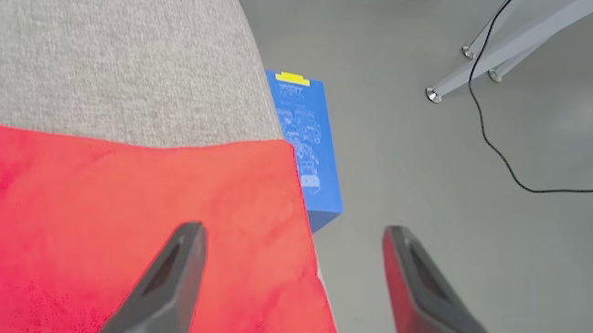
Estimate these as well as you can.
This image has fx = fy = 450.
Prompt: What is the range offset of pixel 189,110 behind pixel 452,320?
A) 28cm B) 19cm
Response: B

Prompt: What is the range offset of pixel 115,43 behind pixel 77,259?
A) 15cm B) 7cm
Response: B

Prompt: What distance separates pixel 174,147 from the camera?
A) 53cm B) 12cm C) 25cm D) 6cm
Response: C

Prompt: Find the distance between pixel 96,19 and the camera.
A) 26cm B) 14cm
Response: A

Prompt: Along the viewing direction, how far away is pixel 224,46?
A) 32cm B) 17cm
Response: A

